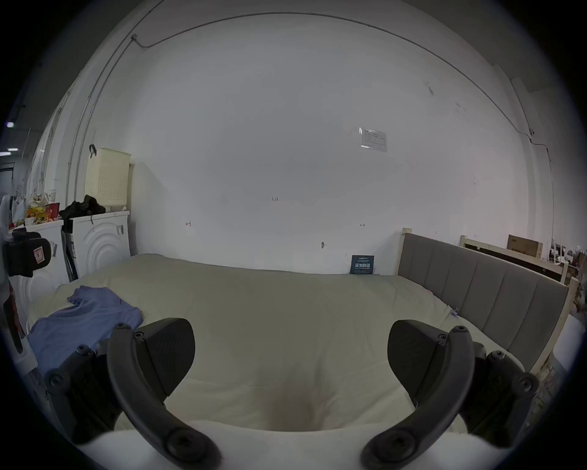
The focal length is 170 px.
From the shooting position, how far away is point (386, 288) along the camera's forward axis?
85.3 centimetres

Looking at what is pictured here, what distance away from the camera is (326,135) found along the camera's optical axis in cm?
104.5

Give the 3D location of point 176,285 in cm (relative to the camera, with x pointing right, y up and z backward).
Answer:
(-58.2, -24.8, -71.7)

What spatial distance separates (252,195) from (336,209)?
56.4cm

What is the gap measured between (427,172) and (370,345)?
1.356 metres

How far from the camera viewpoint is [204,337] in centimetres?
42.8

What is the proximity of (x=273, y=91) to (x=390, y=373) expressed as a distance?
1.620 metres

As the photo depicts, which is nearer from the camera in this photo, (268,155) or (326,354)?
(326,354)

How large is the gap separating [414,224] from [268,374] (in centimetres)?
134.6

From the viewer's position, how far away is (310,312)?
64.3 cm

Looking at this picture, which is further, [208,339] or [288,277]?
[288,277]

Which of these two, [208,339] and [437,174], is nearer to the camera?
[208,339]

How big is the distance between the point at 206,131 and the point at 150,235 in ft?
3.090

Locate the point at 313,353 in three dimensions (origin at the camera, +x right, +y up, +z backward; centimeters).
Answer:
(5.7, -34.0, -42.5)

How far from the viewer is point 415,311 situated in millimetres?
581

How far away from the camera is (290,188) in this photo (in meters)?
1.098

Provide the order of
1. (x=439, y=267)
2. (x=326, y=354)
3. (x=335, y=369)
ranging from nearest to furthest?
(x=335, y=369) → (x=326, y=354) → (x=439, y=267)

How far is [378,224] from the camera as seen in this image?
113.6 centimetres

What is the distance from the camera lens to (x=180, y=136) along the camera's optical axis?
101.9 centimetres

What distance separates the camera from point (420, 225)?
1137mm

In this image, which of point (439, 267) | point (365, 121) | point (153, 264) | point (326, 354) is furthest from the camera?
point (365, 121)

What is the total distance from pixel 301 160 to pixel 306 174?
10.4cm

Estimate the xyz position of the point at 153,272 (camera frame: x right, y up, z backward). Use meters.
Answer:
(-0.832, -0.217, -0.796)
